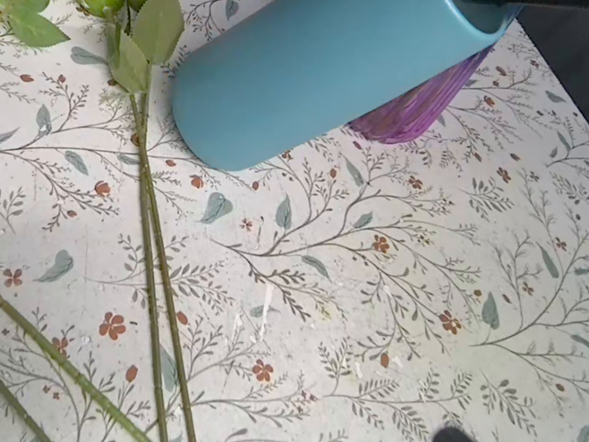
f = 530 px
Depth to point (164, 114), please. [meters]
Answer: Somewhere near 0.424 metres.
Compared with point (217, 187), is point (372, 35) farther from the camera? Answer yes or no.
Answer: No
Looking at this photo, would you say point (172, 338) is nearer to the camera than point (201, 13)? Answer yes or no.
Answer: Yes
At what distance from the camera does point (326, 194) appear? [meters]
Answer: Estimated at 0.477 metres.
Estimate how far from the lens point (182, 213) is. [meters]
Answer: 0.391 metres or so.
